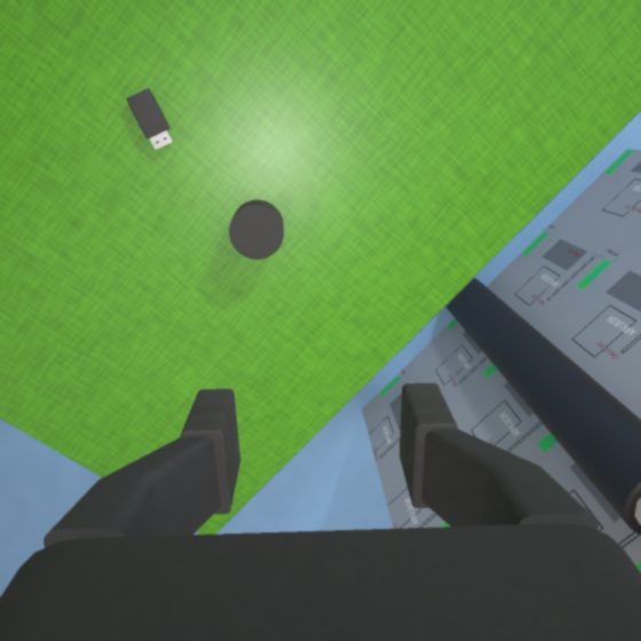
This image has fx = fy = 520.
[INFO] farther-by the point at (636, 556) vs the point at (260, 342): 9 centimeters.
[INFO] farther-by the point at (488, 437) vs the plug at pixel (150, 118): 45 centimeters.
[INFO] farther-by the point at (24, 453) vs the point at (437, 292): 74 centimeters.
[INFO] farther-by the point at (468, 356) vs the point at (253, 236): 61 centimeters.
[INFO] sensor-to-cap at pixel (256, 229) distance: 38 centimeters.
